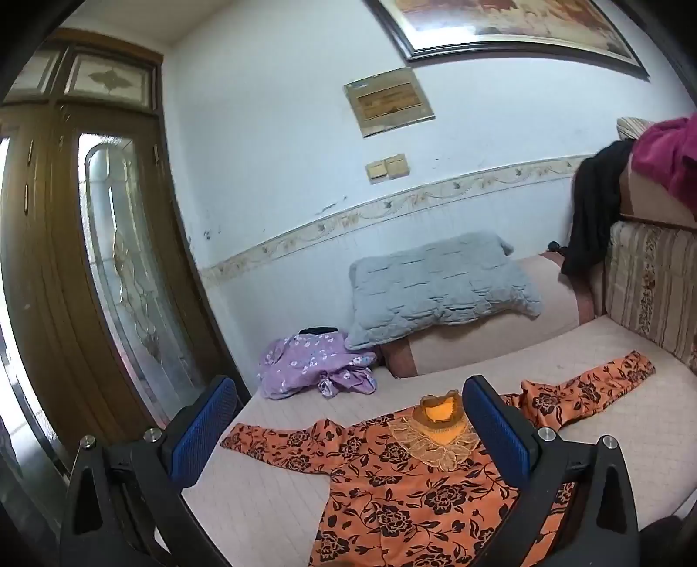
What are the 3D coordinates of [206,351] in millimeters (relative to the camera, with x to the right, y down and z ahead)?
(-711, 260, 1199)

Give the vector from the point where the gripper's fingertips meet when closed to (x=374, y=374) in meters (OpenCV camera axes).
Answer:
(0.092, 0.225, 0.778)

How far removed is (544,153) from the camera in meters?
0.81

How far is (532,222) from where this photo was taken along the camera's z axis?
3.000ft

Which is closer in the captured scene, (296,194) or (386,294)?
(386,294)

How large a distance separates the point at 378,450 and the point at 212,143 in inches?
60.40

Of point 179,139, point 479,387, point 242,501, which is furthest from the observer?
point 179,139

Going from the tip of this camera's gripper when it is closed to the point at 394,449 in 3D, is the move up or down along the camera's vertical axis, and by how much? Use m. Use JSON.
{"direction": "down", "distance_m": 0.291}

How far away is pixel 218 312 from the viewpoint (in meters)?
1.32

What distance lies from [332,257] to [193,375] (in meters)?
0.85

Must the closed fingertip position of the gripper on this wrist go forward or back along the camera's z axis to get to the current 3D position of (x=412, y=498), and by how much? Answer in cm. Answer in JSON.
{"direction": "forward", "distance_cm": 23.5}

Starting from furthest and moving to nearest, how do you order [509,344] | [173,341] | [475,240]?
[173,341]
[475,240]
[509,344]

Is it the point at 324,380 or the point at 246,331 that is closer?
the point at 324,380

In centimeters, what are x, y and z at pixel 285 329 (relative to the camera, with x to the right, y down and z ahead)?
(-31.3, 14.8, 131.7)

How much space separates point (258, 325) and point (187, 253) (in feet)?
1.77

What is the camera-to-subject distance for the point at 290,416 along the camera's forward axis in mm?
782

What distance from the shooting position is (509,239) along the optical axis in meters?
0.96

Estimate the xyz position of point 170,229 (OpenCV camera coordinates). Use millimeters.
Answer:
(-896, -352, 1099)

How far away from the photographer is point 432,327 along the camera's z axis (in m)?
0.82

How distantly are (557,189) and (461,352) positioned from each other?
0.87m

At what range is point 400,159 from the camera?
3.218 ft

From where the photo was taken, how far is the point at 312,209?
1.12 m

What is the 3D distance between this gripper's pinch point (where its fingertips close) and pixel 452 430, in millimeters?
499

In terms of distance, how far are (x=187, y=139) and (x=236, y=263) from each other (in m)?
0.83

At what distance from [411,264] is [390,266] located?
8.1 centimetres

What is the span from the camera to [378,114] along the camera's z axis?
94.4 centimetres
